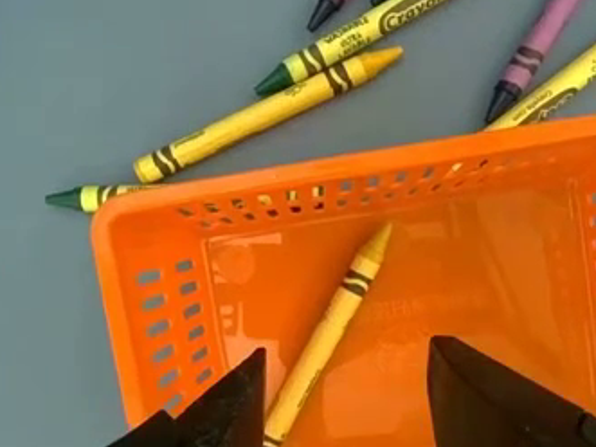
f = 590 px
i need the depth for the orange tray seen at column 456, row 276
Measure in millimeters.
191 mm
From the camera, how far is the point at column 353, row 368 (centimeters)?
19.2 cm
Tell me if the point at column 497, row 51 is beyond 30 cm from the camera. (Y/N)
N
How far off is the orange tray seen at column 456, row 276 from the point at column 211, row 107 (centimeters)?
9.7 cm
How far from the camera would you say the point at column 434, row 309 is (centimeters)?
19.1 cm
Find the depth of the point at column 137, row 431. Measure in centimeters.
6.7 cm
